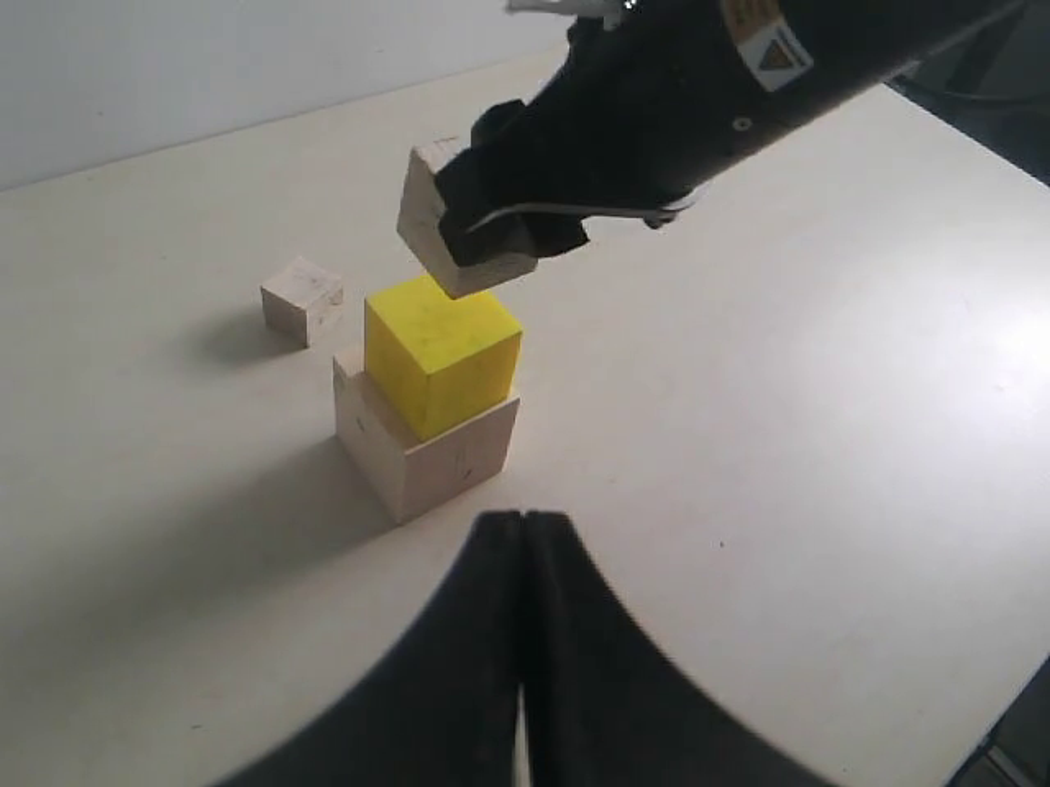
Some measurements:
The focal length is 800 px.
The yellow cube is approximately 0.086 metres in width.
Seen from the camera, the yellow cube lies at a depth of 0.400 metres.
